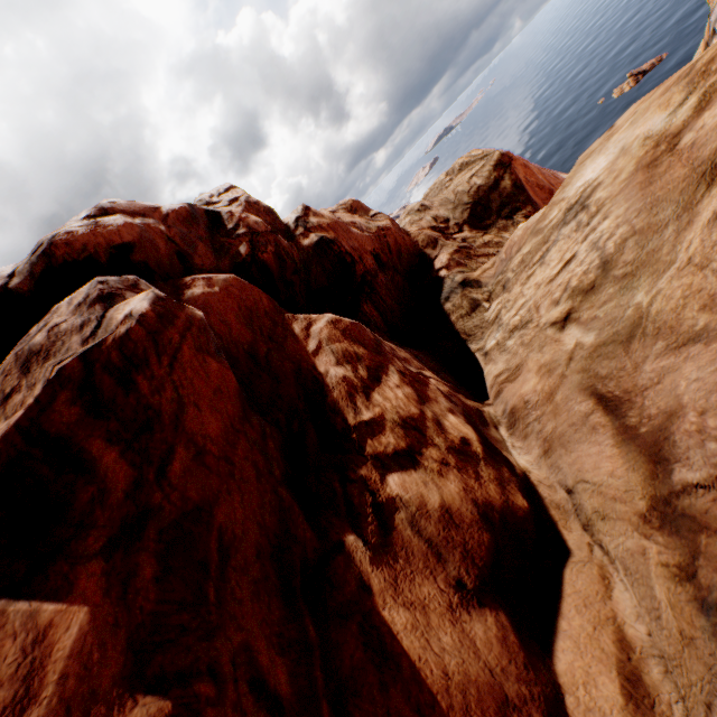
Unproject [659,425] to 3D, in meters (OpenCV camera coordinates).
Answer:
(4.34, 0.96, 5.17)

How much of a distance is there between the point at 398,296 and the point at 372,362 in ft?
26.4

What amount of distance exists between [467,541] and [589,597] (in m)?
1.77

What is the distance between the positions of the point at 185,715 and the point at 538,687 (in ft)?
13.2

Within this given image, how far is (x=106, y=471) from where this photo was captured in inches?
168

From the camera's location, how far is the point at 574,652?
4.72 m

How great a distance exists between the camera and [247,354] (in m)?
8.22

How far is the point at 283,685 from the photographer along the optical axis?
383 cm

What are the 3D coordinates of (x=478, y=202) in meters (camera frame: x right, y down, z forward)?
(6.44, -8.35, 19.16)

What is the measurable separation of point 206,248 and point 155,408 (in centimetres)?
763

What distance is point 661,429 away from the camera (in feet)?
16.7

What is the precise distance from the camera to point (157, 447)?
480 centimetres

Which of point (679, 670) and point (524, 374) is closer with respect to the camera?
point (679, 670)

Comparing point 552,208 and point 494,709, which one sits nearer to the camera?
point 494,709

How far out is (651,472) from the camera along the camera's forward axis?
16.5 ft

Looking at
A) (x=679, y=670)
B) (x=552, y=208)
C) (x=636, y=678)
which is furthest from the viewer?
(x=552, y=208)

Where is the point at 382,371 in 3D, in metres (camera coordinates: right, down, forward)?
(0.57, 0.31, 8.53)

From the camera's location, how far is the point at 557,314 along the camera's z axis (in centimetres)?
865

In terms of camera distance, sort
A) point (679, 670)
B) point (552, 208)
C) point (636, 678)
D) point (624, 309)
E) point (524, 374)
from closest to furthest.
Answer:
1. point (679, 670)
2. point (636, 678)
3. point (624, 309)
4. point (524, 374)
5. point (552, 208)

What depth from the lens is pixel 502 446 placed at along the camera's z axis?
8.34m

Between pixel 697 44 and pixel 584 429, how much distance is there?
109755mm

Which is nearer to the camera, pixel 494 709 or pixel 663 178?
pixel 494 709

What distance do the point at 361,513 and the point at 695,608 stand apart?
4148mm
